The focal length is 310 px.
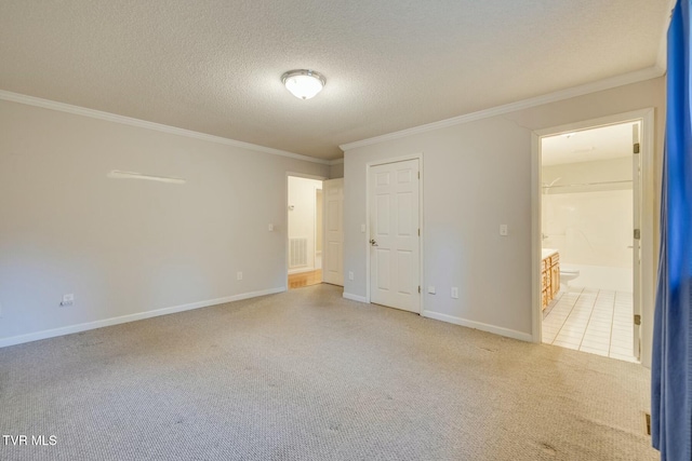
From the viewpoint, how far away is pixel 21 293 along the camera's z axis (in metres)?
2.95

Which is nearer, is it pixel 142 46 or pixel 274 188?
pixel 142 46

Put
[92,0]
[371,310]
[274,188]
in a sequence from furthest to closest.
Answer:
[274,188], [371,310], [92,0]

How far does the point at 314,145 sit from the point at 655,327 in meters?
4.25

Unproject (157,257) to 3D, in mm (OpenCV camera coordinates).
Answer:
(-2362, 338, 3832)

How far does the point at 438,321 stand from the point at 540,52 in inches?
112

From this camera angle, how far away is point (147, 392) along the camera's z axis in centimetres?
212

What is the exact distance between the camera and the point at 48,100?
303 cm

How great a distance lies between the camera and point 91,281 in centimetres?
334

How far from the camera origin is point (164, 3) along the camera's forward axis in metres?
1.71

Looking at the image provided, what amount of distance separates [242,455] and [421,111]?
10.9 ft

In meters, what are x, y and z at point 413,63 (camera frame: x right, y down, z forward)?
(0.52, -1.28, 2.34)

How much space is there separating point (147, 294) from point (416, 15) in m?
4.02

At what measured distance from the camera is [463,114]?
3451mm

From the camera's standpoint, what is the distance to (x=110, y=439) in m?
1.65

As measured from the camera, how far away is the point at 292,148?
4996 mm

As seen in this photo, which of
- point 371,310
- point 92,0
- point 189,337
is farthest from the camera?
point 371,310

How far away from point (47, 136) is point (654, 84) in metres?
5.52

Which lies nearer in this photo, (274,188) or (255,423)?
(255,423)

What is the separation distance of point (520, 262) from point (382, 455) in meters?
2.38

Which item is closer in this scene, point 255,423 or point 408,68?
point 255,423

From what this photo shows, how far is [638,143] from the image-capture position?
2.62 m

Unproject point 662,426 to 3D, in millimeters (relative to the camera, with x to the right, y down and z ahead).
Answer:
(1321, 822, 1278)
